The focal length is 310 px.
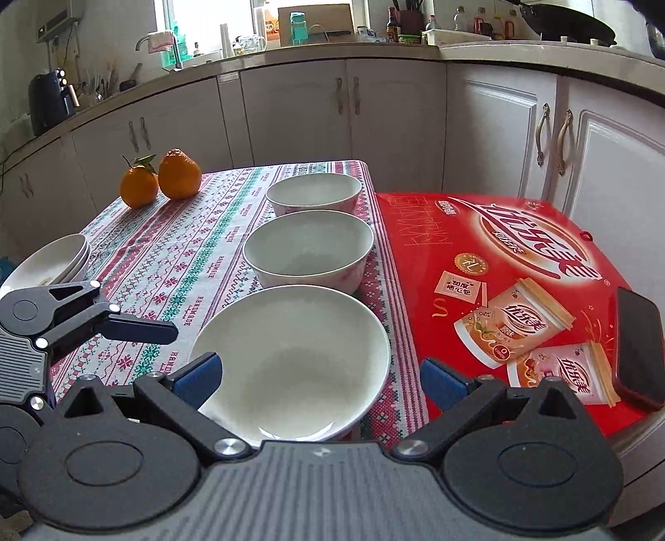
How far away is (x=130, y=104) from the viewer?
892 millimetres

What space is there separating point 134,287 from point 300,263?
19.9 cm

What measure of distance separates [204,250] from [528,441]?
0.37m

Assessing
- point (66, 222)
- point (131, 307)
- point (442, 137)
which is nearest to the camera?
point (131, 307)

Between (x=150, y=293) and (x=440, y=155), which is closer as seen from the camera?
(x=150, y=293)

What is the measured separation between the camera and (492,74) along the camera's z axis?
1.969ft

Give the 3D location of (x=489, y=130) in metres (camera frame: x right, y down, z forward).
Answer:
(0.482, -0.444, 0.713)

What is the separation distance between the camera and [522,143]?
570mm

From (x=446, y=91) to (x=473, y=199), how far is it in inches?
31.39

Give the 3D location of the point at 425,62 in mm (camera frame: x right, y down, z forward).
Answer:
(373, -800, 854)

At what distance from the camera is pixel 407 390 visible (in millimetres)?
191

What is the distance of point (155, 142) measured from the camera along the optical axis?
3.323 ft

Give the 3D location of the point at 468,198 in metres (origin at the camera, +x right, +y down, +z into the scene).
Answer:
(0.232, -0.138, 0.438)

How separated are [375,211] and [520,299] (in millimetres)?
216

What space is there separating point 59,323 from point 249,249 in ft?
0.53

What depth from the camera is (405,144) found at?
3.509 ft

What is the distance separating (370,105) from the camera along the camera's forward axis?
977 mm

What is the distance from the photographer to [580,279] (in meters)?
0.27

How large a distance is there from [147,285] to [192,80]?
954mm

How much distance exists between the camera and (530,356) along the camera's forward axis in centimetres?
21.5

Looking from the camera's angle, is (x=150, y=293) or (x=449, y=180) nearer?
(x=150, y=293)

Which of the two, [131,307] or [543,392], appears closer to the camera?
[543,392]

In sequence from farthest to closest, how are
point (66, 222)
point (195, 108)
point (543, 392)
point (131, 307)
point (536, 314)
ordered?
point (66, 222), point (195, 108), point (131, 307), point (536, 314), point (543, 392)
